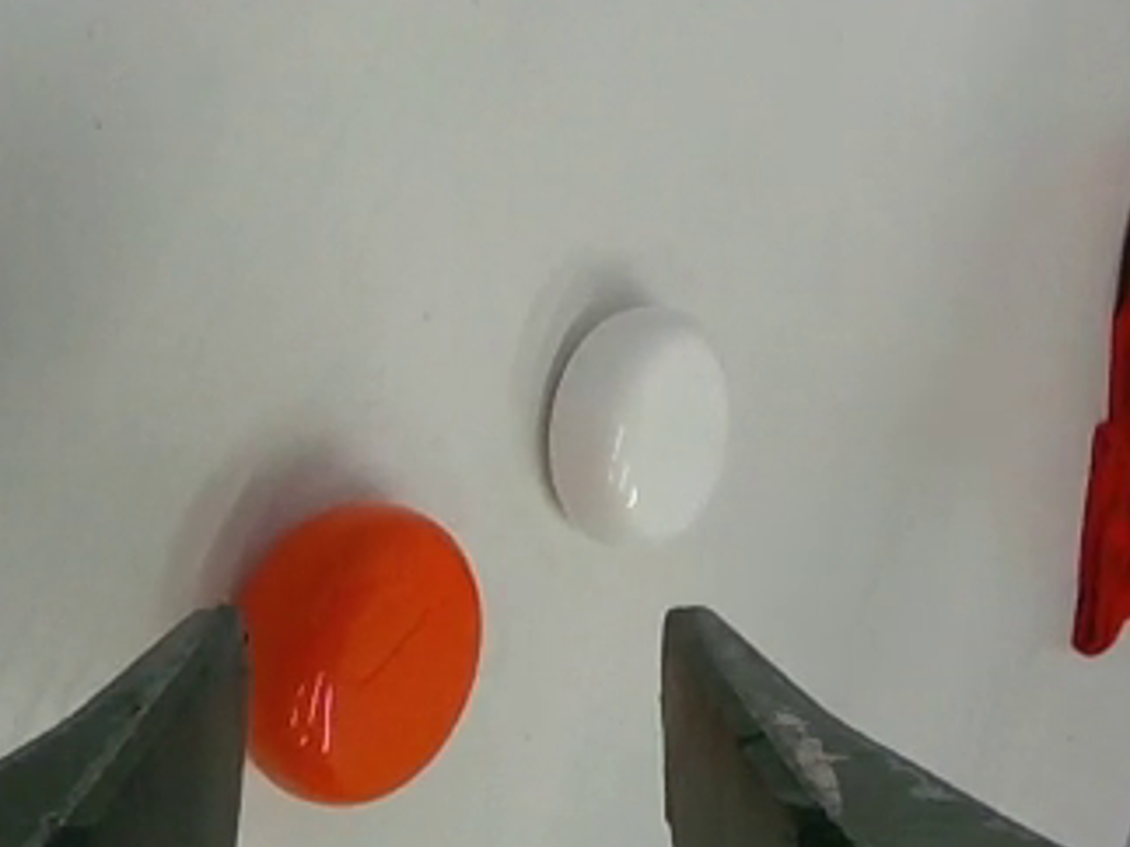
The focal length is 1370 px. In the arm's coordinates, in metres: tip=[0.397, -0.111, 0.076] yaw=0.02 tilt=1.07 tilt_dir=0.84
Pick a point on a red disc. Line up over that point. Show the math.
Red disc: pixel (365, 652)
Going straight down, the gripper lands at: (84, 548)
Error right in the picture ≈ 0.035 m
Error up in the picture ≈ -0.021 m
Picture right, in the arm's axes = (cos(yaw), sin(yaw)) = (cos(0.02), sin(0.02)) = (1.000, 0.020)
Picture up, in the arm's axes = (-sin(yaw), cos(yaw)) = (-0.020, 1.000)
Move = error right × picture right + error up × picture up = 0.035 × (1.000, 0.020) + (-0.021) × (-0.020, 1.000) = (0.035, -0.020) m
New position = tip + move = (0.397, -0.111) + (0.035, -0.020) = (0.432, -0.131) m
Length of the move = √(0.035² + (-0.020)²) = 0.040 m
Lined up before moving (within 0.02 m)? 0.040 ≥ 0.02, so no
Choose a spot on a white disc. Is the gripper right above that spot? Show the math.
White disc: pixel (638, 425)
Going straight down, the gripper lands at: (84, 548)
Error right in the picture ≈ 0.112 m
Error up in the picture ≈ 0.005 m
Picture right, in the arm's axes = (cos(yaw), sin(yaw)) = (cos(0.02), sin(0.02)) = (1.000, 0.020)
Picture up, in the arm's axes = (-sin(yaw), cos(yaw)) = (-0.020, 1.000)
Move = error right × picture right + error up × picture up = 0.112 × (1.000, 0.020) + 0.005 × (-0.020, 1.000) = (0.112, 0.007) m
New position = tip + move = (0.397, -0.111) + (0.112, 0.007) = (0.509, -0.104) m
Length of the move = √(0.112² + 0.007²) = 0.112 m
Lined up (within 0.02 m)? 0.112 ≥ 0.02, so no
